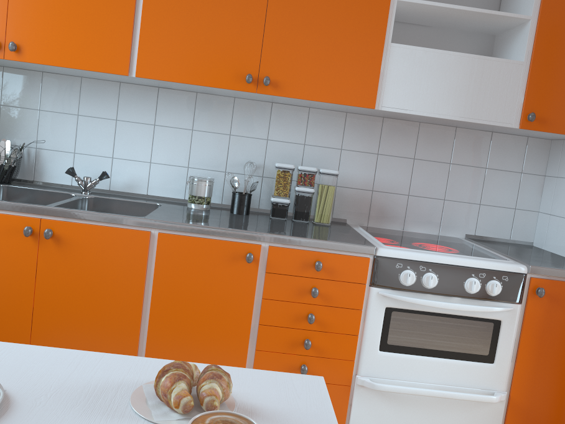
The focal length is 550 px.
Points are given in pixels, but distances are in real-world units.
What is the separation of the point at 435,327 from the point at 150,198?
4.79 ft

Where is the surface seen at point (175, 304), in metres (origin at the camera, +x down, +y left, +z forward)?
(0.36, 0.41, 2.13)

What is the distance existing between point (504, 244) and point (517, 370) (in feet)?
2.33

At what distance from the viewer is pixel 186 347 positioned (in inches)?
84.8

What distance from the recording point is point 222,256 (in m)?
2.12

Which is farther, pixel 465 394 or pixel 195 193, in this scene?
pixel 195 193

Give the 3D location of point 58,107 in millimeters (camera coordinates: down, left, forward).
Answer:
(-510, 1094, 2663)

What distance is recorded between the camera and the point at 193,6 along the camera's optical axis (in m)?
2.30

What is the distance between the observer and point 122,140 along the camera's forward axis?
270 centimetres

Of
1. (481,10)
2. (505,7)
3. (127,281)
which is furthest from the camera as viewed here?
(505,7)

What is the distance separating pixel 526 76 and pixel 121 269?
190 centimetres

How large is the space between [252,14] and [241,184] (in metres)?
0.83

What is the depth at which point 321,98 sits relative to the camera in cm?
238

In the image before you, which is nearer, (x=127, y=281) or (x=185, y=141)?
(x=127, y=281)

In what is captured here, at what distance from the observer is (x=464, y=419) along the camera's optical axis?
2255mm

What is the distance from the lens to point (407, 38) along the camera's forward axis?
2.73 metres

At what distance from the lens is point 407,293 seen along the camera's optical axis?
7.14 ft

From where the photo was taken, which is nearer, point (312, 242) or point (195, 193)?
point (312, 242)

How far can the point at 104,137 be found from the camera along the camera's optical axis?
2693mm

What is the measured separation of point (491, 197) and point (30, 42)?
228 centimetres

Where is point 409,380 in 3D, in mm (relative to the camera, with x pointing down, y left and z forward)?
(674, -509, 2222)

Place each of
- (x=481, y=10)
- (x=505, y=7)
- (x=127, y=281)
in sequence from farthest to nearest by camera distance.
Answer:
(x=505, y=7)
(x=481, y=10)
(x=127, y=281)

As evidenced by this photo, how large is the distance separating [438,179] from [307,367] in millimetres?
1214
